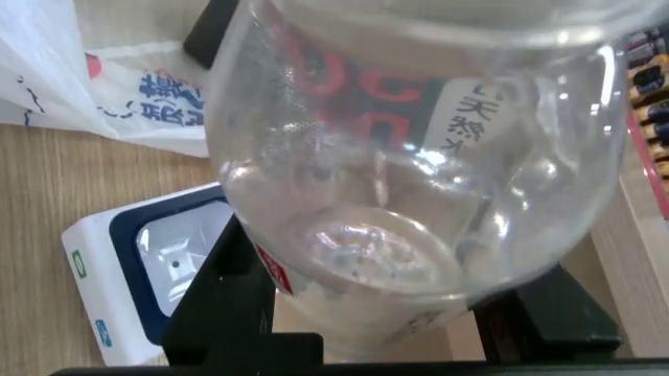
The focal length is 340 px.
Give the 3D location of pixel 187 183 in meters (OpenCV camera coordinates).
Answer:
(-0.131, -0.003, 0.305)

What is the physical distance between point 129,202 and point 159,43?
16.8cm

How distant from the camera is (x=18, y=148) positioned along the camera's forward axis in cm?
23.7

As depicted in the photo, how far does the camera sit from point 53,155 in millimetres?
248

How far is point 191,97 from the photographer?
33.8 cm

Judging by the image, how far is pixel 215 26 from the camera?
0.33m

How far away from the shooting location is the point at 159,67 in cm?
32.9

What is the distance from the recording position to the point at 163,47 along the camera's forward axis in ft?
1.11

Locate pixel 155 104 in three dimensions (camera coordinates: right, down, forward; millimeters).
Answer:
(-164, -75, 313)

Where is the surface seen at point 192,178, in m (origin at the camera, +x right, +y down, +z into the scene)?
(-0.127, -0.008, 0.309)

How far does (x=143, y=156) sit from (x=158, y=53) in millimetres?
115

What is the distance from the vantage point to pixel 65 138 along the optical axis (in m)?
0.26

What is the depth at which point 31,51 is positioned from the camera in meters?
0.20

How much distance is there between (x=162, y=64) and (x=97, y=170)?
0.13m

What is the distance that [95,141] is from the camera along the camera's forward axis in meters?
0.27
